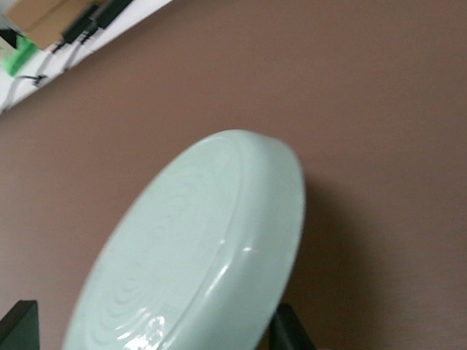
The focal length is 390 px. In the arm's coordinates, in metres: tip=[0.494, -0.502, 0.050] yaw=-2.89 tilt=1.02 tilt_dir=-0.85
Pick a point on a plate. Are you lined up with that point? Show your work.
Plate: pixel (197, 249)
Spot straight below the gripper: (155, 310)
Gap right in the picture ≈ 0.027 m
Gap up in the picture ≈ 0.017 m
Picture right, in the arm's axes = (cos(yaw), sin(yaw)) = (cos(-2.89), sin(-2.89)) = (-0.969, -0.249)
Picture up, in the arm's axes = (-sin(yaw), cos(yaw)) = (0.249, -0.969)
Move = gap right · picture right + gap up · picture up = 0.027 · (-0.969, -0.249) + 0.017 · (0.249, -0.969) = (-0.022, -0.023) m
Target = tip + move = (0.494, -0.502) + (-0.022, -0.023) = (0.472, -0.525) m
Distance to move = √((-0.022)² + (-0.023)²) = 0.032 m
Lined up (within 0.02 m)? 0.032 ≥ 0.02, so no
